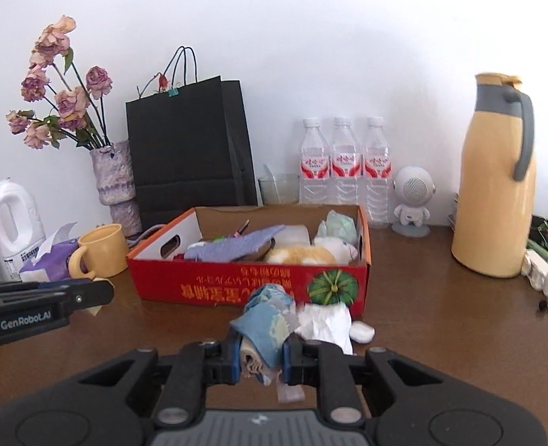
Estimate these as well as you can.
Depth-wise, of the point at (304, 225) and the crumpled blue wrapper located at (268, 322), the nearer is the crumpled blue wrapper located at (268, 322).
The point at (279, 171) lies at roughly 25.9 inches from the camera.
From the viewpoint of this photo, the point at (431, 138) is 21.4 inches away.
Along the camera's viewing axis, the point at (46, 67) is 25.7 inches out.
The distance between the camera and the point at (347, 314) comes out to 11.7 inches.
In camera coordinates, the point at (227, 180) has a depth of 22.3 inches.
